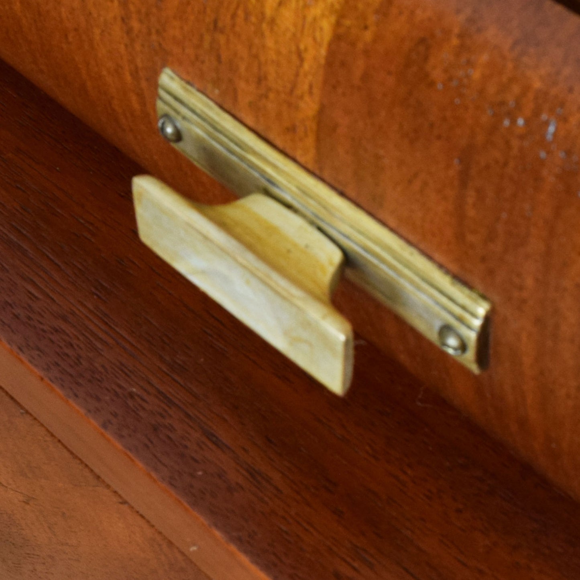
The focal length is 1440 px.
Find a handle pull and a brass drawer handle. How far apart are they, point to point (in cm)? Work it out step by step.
Handle pull: at (256, 271), depth ≈ 27.4 cm
Brass drawer handle: at (298, 240), depth ≈ 28.7 cm
Difference across the image ≈ 1.0 cm
Depth difference = 28.7 − 27.4 = 1.3 cm
Distance = √(difference across the image² + depth difference²) = √(1.0² + 1.3²) = 1.6 cm
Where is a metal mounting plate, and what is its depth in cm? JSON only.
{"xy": [333, 219], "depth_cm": 28.2}
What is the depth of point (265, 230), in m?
0.288
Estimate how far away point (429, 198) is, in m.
0.260
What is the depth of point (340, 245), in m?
0.284
